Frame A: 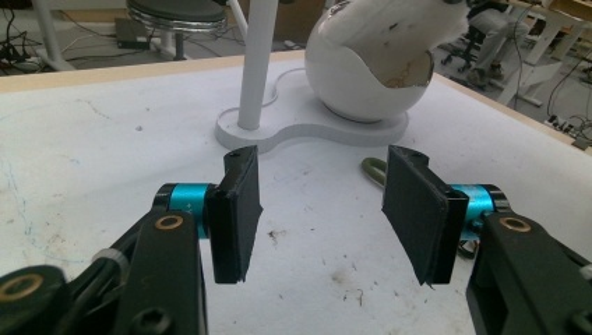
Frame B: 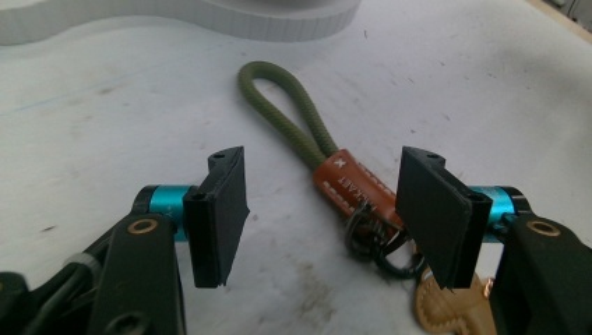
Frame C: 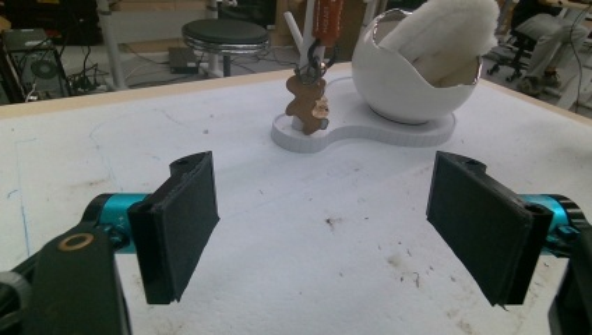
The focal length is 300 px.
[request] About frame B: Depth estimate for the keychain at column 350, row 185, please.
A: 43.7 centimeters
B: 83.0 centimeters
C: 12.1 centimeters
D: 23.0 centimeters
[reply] C
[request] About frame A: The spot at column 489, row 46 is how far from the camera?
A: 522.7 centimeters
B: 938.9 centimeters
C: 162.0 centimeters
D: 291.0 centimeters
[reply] D
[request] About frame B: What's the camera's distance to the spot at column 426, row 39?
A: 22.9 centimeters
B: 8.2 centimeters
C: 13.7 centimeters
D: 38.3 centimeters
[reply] A
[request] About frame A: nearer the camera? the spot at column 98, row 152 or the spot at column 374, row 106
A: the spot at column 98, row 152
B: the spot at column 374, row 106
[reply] A
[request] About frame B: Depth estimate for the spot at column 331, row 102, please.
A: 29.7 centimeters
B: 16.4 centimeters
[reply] B
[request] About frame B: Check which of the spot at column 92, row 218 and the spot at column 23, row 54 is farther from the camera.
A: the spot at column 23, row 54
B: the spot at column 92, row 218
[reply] A
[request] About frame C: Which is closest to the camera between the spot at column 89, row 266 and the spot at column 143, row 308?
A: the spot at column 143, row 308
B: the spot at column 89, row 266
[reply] B
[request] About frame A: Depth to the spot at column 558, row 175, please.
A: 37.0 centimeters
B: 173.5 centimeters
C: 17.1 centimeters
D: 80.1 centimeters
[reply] A
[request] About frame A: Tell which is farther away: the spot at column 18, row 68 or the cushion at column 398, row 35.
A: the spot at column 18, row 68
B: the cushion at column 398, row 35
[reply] A
